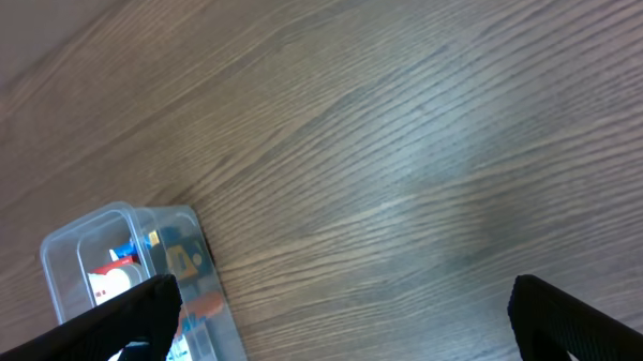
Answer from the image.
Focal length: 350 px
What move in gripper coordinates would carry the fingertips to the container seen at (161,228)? left 188 millimeters, down 137 millimeters, forward 228 millimeters
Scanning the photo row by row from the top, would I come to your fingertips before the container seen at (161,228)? no
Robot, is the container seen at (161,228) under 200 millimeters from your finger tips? no
